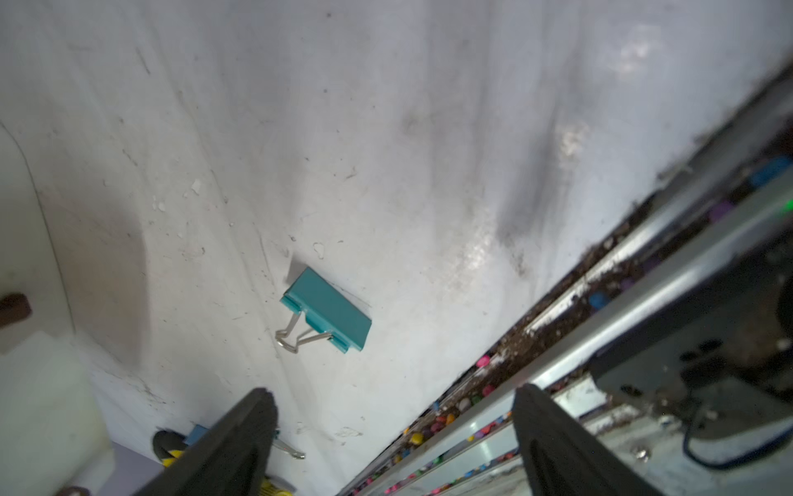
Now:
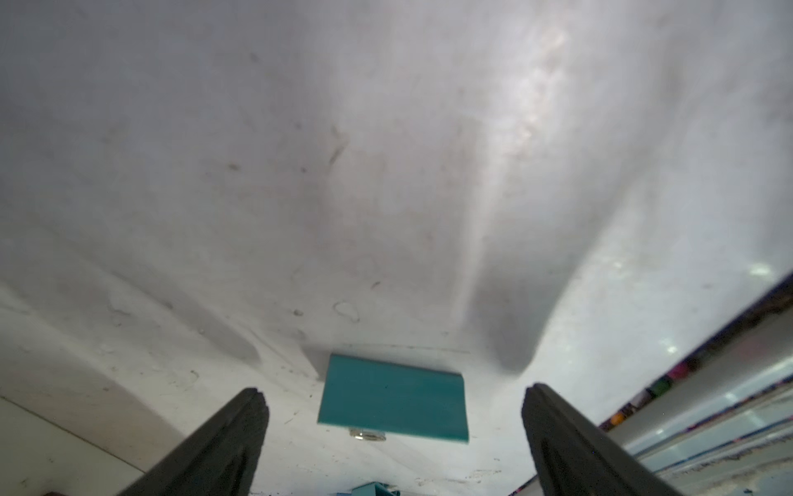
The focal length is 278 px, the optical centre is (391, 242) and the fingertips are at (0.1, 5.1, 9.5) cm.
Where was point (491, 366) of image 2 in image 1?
[381, 322]
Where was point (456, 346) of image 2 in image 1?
[366, 299]
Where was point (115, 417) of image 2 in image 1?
[109, 260]
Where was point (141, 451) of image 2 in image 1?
[95, 301]
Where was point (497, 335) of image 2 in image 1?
[390, 301]
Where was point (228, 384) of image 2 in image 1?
[219, 267]
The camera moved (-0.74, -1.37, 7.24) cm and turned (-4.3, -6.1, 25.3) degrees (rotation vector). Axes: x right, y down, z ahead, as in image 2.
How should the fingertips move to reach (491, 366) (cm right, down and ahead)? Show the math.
In image 1: (381, 322)
Lens distortion: small
Corrected for the turn = (381, 322) rotated by (4.3, 6.1, -25.3) degrees = (440, 291)
Shift in y = 291 - 366 = -75 px
Pixels from centre = 291 - 242 = 49 px
Depth = (focal length * move down - pixels from centre * move ahead) / shift = (278 * (-1.37) - 49 * 7.24) / (-75) = (-380.86 - 354.76) / (-75) = -735.62 / (-75) = 9.8 cm
Right of the camera ≈ 3.5 cm
Down from the camera ≈ 4.1 cm
From the fingertips = (right, down, depth) - fingertips = (3.5, 4.1, 9.8) - (0.1, 5.1, 9.5) = (3.4, -1.0, 0.3) cm
Is that point where the fingertips would close? maybe
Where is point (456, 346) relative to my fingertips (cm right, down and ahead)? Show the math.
In image 1: (366, 299)
Lens distortion: small
Corrected for the turn = (366, 299) rotated by (4.3, 6.1, -25.3) degrees = (417, 277)
Shift in y = 277 - 346 = -69 px
Pixels from centre = 277 - 242 = 35 px
Depth = (focal length * move down - pixels from centre * move ahead) / shift = (278 * (-1.37) - 35 * 7.24) / (-69) = (-380.86 - 253.4) / (-69) = -634.26 / (-69) = 9.2 cm
Right of the camera ≈ 2.2 cm
Down from the camera ≈ 3.2 cm
From the fingertips = (right, down, depth) - fingertips = (2.2, 3.2, 9.2) - (0.1, 5.1, 9.5) = (2.1, -1.9, -0.3) cm
Is that point where the fingertips would close? no
